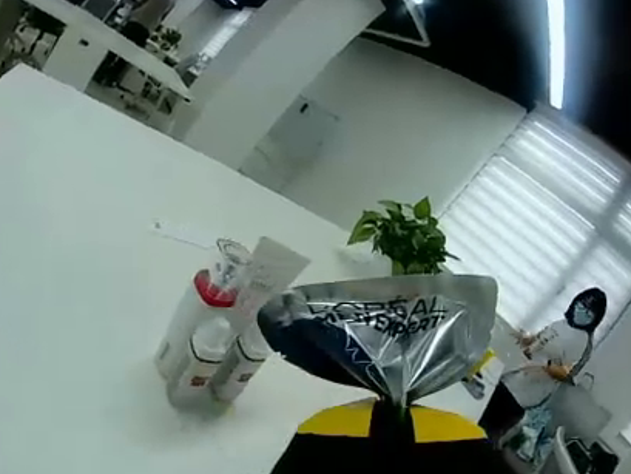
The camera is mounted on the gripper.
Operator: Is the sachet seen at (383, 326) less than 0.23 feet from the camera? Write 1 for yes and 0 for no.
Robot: 0
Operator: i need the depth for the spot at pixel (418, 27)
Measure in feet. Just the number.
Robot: 8.8
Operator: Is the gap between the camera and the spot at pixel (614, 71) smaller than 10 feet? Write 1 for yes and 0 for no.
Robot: 1
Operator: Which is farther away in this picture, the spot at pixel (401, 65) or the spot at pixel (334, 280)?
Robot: spot at pixel (401, 65)
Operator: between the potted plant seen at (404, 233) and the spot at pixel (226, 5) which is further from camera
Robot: spot at pixel (226, 5)
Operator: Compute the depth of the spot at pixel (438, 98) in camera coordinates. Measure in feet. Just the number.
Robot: 9.4
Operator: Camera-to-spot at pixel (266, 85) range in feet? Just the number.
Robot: 8.9
